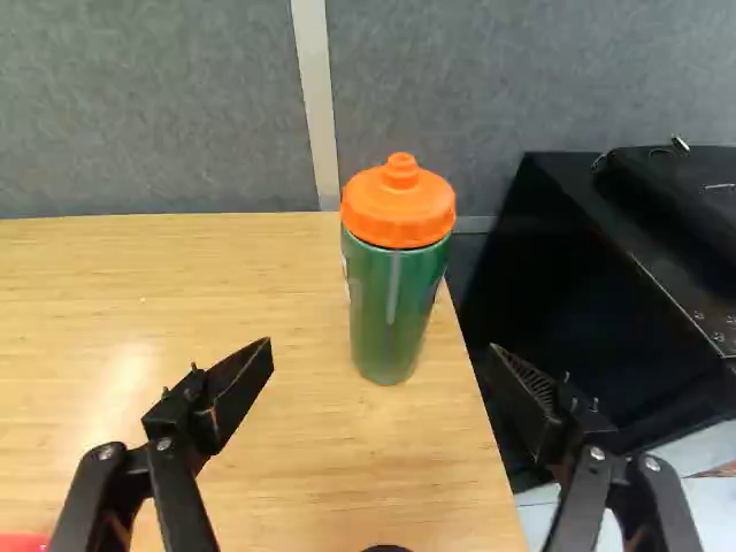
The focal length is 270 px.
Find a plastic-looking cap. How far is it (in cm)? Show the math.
Position in the image: (397, 206)
Edges: (342, 200), (454, 200)
Size in the image = 454 - 342 = 112 px
Actual size: about 6.6 cm
Distance = focal length * actual size / size in the image = 270 * 6.6 / 112 = 15.9 cm
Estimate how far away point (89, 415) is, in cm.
26.0
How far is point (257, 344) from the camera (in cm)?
16.4
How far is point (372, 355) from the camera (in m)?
0.252
